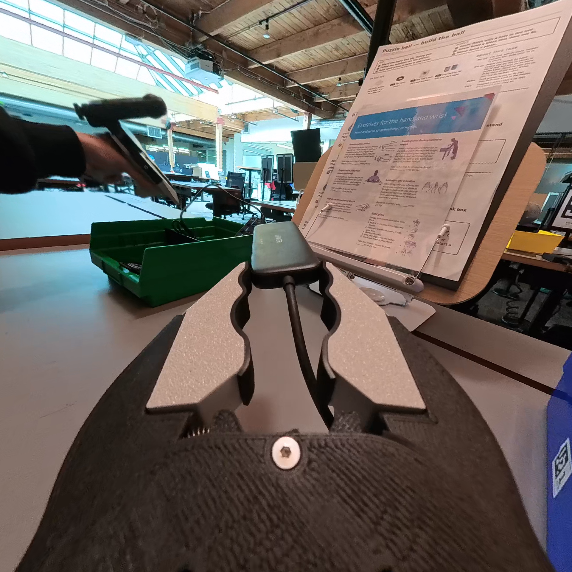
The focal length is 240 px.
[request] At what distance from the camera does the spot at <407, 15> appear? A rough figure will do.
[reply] Roughly 333cm from the viewpoint.
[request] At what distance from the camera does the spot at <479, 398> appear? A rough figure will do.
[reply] Roughly 28cm from the viewpoint.
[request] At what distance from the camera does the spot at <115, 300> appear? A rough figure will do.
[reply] Roughly 40cm from the viewpoint.
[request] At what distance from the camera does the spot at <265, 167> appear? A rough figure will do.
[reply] Roughly 306cm from the viewpoint.
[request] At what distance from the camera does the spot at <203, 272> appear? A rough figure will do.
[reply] Roughly 44cm from the viewpoint.
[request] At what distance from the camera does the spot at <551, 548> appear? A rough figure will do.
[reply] Roughly 16cm from the viewpoint.
